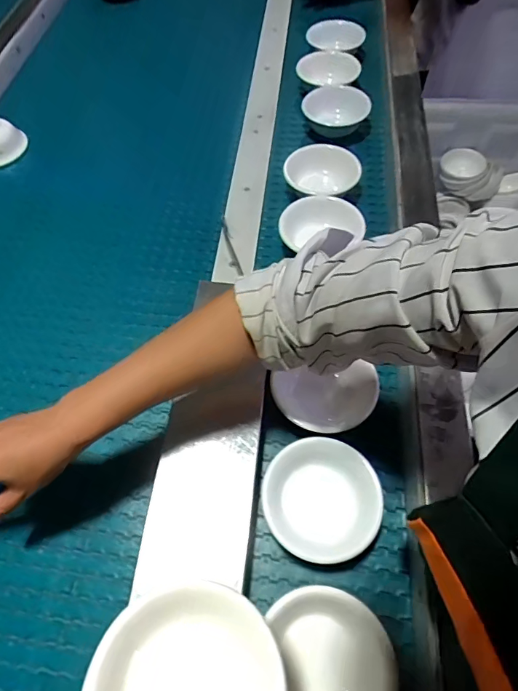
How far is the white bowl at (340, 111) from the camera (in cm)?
74.8
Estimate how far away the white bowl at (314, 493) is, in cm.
43.8
